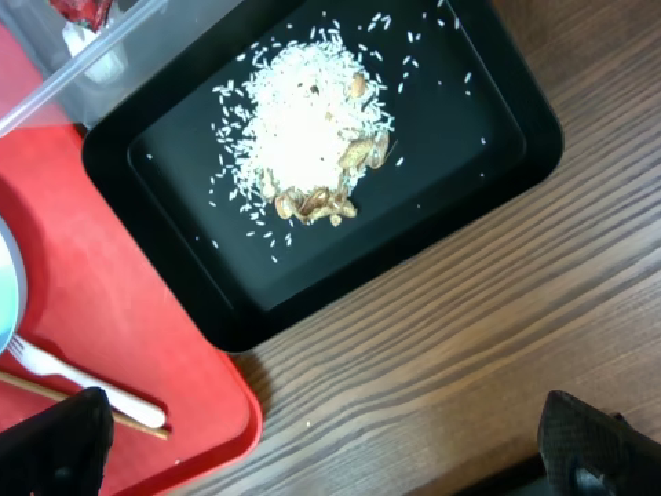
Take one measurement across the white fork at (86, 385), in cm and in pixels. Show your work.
Real span ≈ 15.3 cm
Endpoints: (8, 346), (163, 424)
Span in pixels = √((163 - 8)² + (424 - 346)²) = 174 px
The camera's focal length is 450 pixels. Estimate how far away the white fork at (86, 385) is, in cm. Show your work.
Distance from the camera = focal length · real span / span in pixels = 450 · 15.3 / 174 = 39.6 cm
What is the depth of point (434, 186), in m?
0.310
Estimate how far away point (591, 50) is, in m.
0.277
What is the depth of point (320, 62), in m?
0.298
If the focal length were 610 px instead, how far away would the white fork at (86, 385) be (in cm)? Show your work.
Distance from the camera = focal length · real span / span in pixels = 610 · 15.3 / 174 = 53.6 cm
